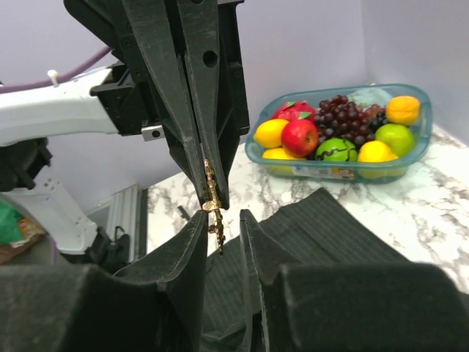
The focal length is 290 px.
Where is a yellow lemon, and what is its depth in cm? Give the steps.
Location: (267, 135)
Opposite edges: (265, 146), (274, 119)
Span in pixels = √((274 - 265)² + (146 - 119)²) = 28 px
True span ≈ 6.7 cm
Depth = focal length · true span / span in pixels = 290 · 6.7 / 28 = 69.4 cm
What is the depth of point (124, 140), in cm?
78.7
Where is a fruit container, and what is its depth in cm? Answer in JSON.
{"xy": [350, 171], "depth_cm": 55.6}
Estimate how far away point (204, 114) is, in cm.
15.2
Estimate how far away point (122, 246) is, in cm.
70.9
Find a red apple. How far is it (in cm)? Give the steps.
Location: (300, 135)
Opposite edges: (281, 138), (318, 138)
Span in pixels = 318 - 281 = 37 px
True span ≈ 7.6 cm
Depth = focal length · true span / span in pixels = 290 · 7.6 / 37 = 59.6 cm
